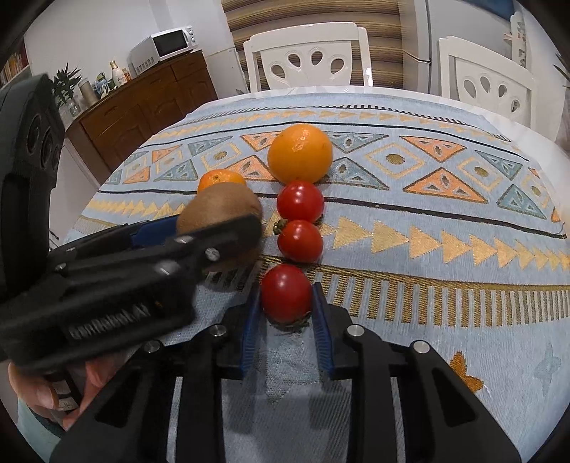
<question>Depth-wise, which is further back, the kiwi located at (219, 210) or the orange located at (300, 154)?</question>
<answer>The orange.</answer>
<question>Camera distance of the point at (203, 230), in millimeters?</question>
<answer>92 mm.</answer>
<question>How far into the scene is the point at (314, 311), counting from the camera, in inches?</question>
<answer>4.0 in.</answer>
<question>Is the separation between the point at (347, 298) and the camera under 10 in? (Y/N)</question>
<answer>Y.</answer>
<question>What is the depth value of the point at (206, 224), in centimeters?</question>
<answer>11.4 cm.</answer>
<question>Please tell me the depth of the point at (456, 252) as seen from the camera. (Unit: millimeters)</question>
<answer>121 mm.</answer>
